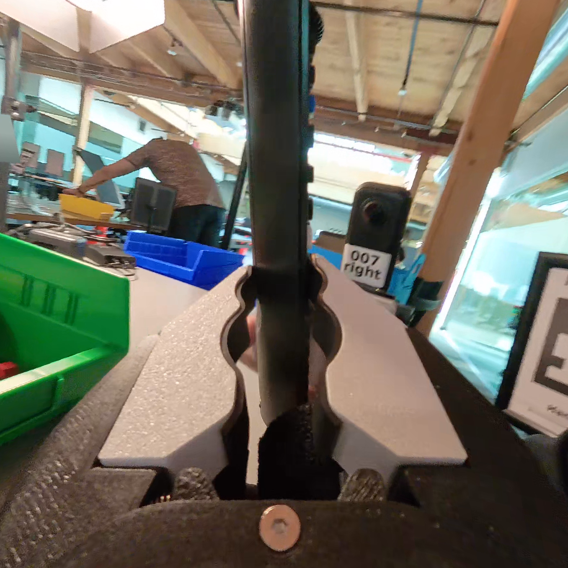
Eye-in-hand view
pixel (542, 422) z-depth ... 56 centimetres
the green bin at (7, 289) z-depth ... 28 centimetres
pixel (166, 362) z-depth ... 8 centimetres
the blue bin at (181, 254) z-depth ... 108 centimetres
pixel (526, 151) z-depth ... 448 centimetres
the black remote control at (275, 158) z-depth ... 11 centimetres
